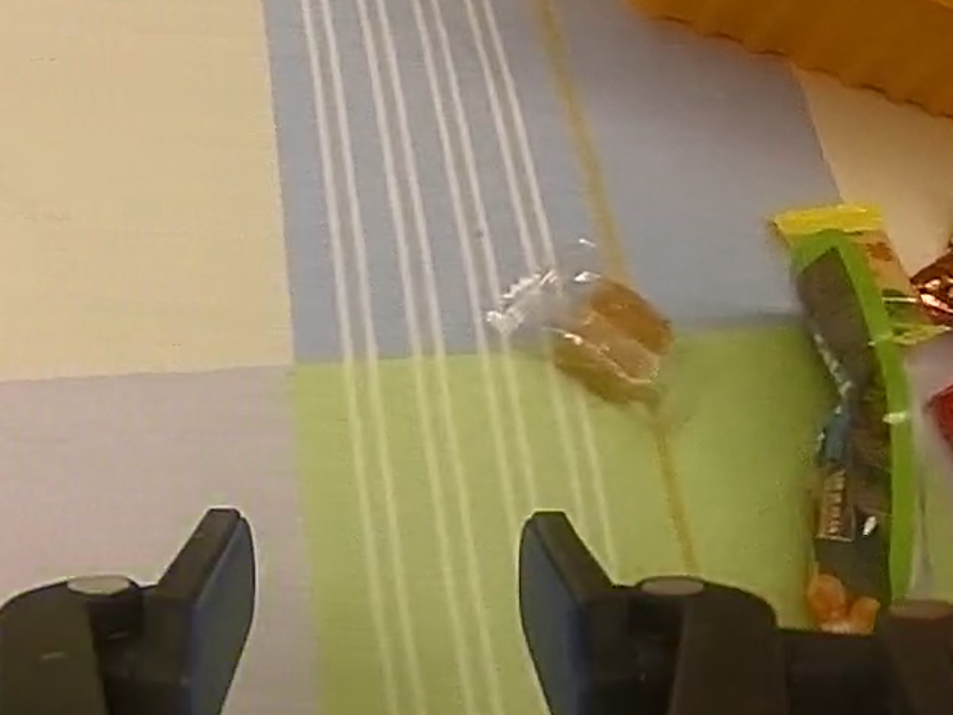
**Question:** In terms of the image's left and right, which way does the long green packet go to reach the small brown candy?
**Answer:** left

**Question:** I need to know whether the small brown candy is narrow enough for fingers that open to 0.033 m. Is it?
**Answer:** yes

